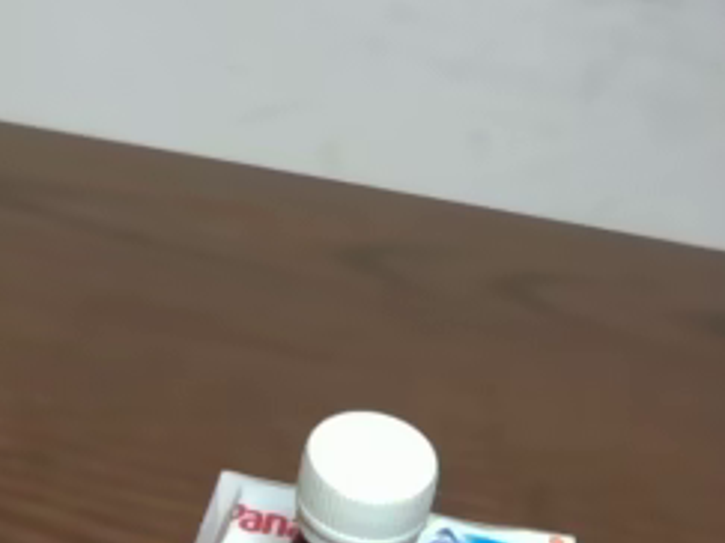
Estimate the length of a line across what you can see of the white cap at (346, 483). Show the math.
Real size ~ 2.9 cm
Edge pixels: (299, 472), (429, 505)
Size in pixels = sqrt((429 - 299)**2 + (505 - 472)**2) = 134 px
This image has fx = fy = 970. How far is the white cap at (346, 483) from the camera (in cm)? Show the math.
Distance = focal length * real size / size in pixels = 970 * 2.9 / 134 = 21.0 cm
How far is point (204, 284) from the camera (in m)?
0.488
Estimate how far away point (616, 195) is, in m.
0.603
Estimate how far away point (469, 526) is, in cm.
30.8
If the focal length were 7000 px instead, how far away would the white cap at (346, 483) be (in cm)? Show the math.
Distance = focal length * real size / size in pixels = 7000 * 2.9 / 134 = 151.5 cm
